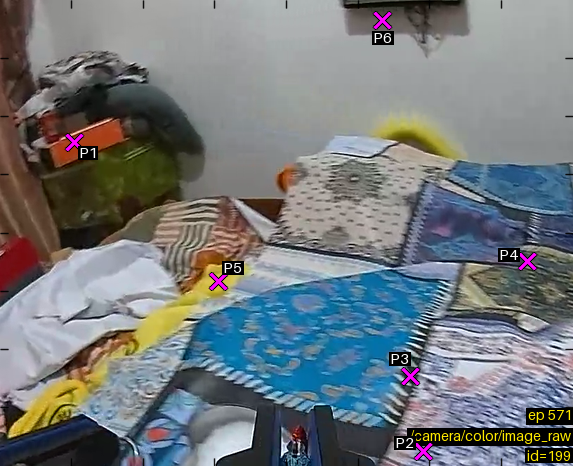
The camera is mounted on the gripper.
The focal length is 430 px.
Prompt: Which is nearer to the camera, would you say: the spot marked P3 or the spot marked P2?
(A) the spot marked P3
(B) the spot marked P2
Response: (B)

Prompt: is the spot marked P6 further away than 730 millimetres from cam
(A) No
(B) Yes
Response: (B)

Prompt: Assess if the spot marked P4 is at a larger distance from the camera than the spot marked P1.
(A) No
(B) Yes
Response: (A)

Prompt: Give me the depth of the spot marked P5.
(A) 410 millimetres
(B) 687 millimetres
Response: (B)

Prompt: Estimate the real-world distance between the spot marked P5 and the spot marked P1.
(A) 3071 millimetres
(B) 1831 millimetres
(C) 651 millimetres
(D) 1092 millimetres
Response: (D)

